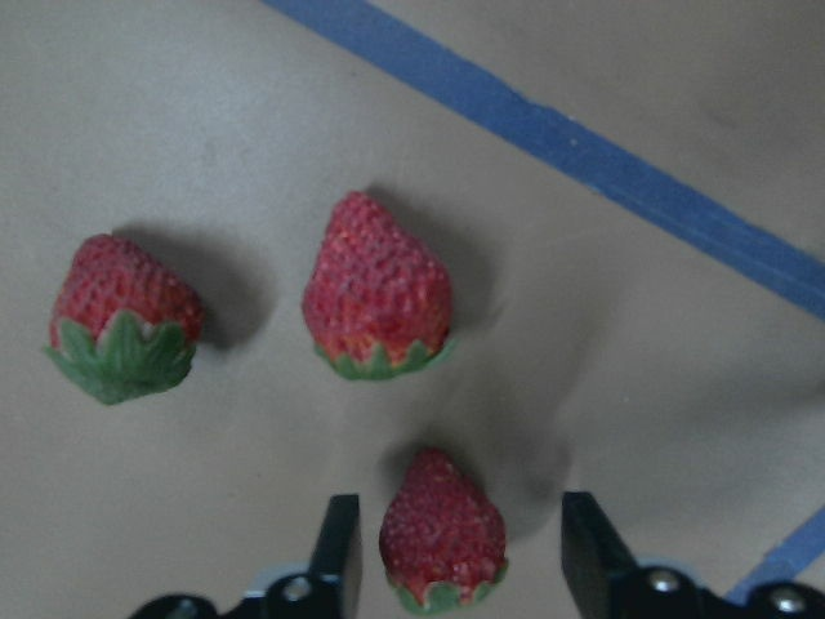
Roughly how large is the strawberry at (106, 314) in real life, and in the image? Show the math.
Real span ~ 3.1 cm
Endpoints: (64, 283), (186, 374)
Span in the image = sqrt((186 - 64)**2 + (374 - 283)**2) = 152 px
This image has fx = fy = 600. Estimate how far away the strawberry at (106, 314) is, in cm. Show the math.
Distance from the camera = focal length * real span / span in the image = 600 * 3.1 / 152 = 12.2 cm
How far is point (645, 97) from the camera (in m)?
0.12
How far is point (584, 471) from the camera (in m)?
0.15
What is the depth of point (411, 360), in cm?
11.9
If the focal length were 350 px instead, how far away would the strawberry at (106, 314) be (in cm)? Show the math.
Distance from the camera = focal length * real span / span in the image = 350 * 3.1 / 152 = 7.1 cm
